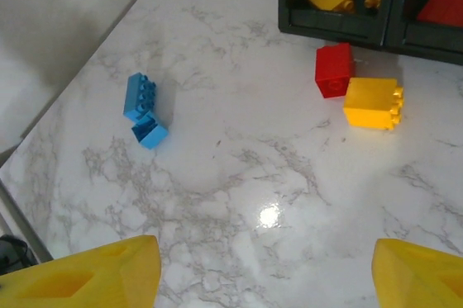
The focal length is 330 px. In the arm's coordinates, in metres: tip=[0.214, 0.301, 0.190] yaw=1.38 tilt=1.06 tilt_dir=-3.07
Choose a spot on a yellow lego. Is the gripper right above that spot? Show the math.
Yellow lego: at (374, 101)
Spot straight below the gripper: (370, 303)
Offset right in the picture ~ 0.033 m
Offset up in the picture ~ 0.142 m
Picture right, in the arm's axes = (cos(yaw), sin(yaw)) = (cos(1.38), sin(1.38)) = (0.190, 0.982)
Picture up, in the arm's axes = (-sin(yaw), cos(yaw)) = (-0.982, 0.190)
Move = offset right * picture right + offset up * picture up = 0.033 * (0.190, 0.982) + 0.142 * (-0.982, 0.190) = (-0.133, 0.059) m
Target = tip + move = (0.214, 0.301) + (-0.133, 0.059) = (0.081, 0.360) m
Distance to move = sqrt((-0.133)**2 + 0.059**2) = 0.145 m
Lined up (within 0.02 m)? 0.145 >= 0.02, so no
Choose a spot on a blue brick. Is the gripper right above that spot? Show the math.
Blue brick: at (140, 97)
Spot straight below the gripper: (370, 303)
Offset right in the picture ~ -0.234 m
Offset up in the picture ~ 0.232 m
Picture right, in the arm's axes = (cos(yaw), sin(yaw)) = (cos(1.38), sin(1.38)) = (0.190, 0.982)
Picture up, in the arm's axes = (-sin(yaw), cos(yaw)) = (-0.982, 0.190)
Move = offset right * picture right + offset up * picture up = -0.234 * (0.190, 0.982) + 0.232 * (-0.982, 0.190) = (-0.272, -0.186) m
Target = tip + move = (0.214, 0.301) + (-0.272, -0.186) = (-0.058, 0.115) m
Distance to move = sqrt((-0.272)**2 + (-0.186)**2) = 0.330 m
Lined up (within 0.02 m)? 0.330 >= 0.02, so no
